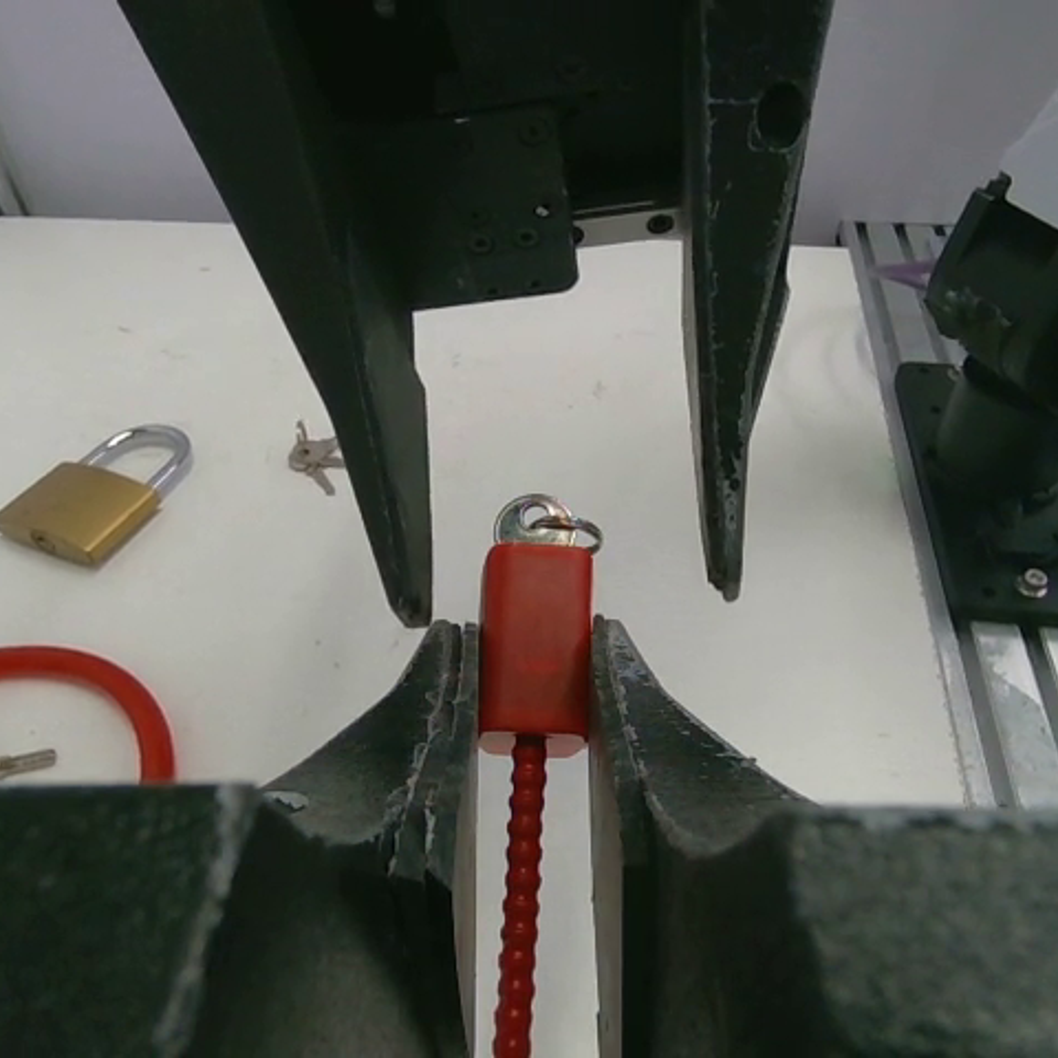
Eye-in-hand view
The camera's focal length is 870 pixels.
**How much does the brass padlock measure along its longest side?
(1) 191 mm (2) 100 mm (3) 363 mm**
(2)

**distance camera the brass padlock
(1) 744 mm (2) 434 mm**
(2)

